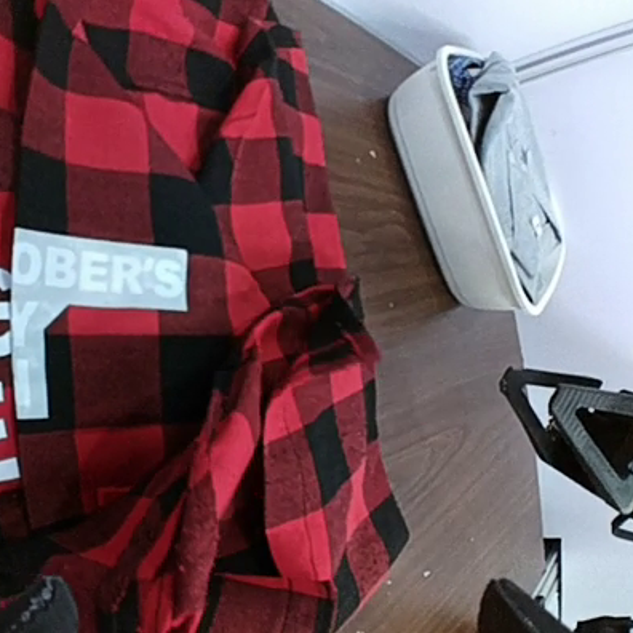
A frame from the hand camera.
A puck slides from the white basket at <429, 128> horizontally toward the right border of the image. Will it go over the image's central vertical line?
[A] no
[B] yes
[A] no
Measured horizontally, which side edge of the photo is a shorter distance from the white basket at <429, 128>: right or left?
[A] left
[B] right
[B] right
